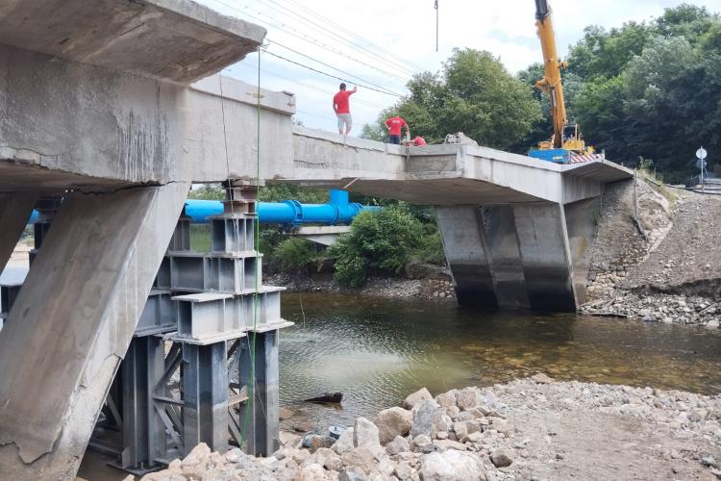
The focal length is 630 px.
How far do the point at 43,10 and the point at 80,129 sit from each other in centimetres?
122

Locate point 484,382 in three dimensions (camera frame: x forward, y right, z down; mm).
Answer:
(12703, 2503, 2873)

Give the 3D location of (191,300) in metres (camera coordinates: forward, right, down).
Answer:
(7.38, -1.98, 0.71)

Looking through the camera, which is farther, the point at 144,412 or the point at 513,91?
the point at 513,91

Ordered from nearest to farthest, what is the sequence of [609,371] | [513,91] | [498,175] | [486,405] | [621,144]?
1. [486,405]
2. [609,371]
3. [498,175]
4. [513,91]
5. [621,144]

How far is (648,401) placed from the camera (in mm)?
9195

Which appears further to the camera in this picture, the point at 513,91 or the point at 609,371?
the point at 513,91

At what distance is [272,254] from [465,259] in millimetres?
12405

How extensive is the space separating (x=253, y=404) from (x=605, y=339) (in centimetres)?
1142

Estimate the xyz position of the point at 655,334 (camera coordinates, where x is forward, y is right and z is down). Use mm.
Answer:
(16875, 7932, 2523)

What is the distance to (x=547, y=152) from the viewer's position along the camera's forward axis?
65.4 ft

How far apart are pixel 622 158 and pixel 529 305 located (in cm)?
1734

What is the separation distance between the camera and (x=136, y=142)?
236 inches

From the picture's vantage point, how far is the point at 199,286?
8.31 meters

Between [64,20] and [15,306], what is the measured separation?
121 inches

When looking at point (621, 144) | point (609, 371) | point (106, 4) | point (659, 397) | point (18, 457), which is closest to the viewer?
point (106, 4)

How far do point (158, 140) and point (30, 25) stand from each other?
5.98ft

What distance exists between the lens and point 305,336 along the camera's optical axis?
58.2ft

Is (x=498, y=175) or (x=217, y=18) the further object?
(x=498, y=175)

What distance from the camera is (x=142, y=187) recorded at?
6277 mm

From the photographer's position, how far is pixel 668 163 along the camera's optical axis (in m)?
33.4

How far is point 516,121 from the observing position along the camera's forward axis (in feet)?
96.8

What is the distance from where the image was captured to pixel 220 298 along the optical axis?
768cm
